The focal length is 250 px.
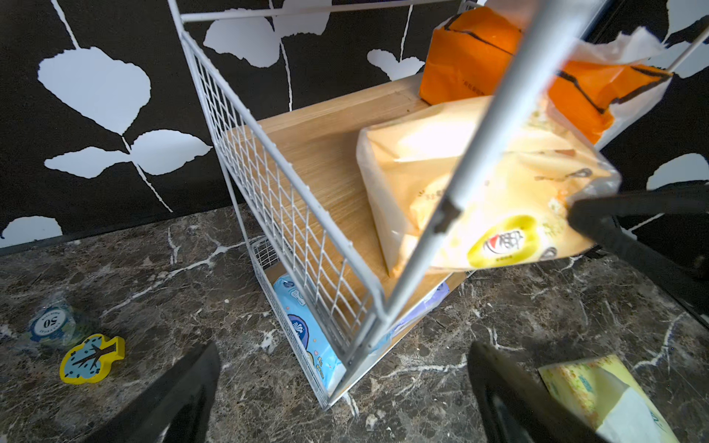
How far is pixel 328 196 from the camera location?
173mm

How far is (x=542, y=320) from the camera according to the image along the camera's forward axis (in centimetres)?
41.0

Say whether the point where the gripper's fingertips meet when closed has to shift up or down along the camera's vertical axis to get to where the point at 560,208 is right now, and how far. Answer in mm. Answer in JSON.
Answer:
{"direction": "up", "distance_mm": 54}

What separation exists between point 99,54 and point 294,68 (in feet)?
0.732

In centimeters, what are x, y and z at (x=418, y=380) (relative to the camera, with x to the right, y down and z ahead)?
(9.4, 20.9, 33.5)

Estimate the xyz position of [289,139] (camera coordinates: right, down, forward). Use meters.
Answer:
(-0.049, -0.059, 0.207)

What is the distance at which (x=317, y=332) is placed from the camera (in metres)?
0.298

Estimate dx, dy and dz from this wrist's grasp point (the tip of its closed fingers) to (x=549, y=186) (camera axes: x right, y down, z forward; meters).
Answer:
(0.116, -0.066, 0.048)

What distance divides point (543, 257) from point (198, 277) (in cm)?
41.9

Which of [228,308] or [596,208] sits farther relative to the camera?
[228,308]

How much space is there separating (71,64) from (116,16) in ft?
0.241

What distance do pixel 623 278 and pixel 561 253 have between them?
53.7 centimetres

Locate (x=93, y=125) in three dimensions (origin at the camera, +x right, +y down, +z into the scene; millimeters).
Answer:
(-330, -108, 321)

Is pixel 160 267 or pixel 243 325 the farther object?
pixel 160 267

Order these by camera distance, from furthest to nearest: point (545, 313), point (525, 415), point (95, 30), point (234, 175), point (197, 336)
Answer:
point (545, 313) > point (197, 336) > point (95, 30) > point (234, 175) > point (525, 415)

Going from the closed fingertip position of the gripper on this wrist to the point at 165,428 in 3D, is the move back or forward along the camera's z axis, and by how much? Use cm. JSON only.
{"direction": "back", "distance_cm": 2.7}

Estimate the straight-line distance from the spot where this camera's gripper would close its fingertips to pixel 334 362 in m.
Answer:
0.227

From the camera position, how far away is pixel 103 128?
1.078ft

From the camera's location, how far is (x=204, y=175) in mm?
439

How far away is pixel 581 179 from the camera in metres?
0.142

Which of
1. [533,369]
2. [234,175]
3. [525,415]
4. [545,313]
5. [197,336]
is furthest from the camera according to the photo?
[545,313]

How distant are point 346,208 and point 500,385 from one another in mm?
117

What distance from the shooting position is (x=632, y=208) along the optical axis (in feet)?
0.429

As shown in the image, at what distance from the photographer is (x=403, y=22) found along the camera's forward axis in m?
0.386

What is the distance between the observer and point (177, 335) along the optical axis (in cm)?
33.0

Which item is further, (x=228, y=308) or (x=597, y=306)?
(x=597, y=306)

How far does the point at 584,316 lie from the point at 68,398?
0.736 m
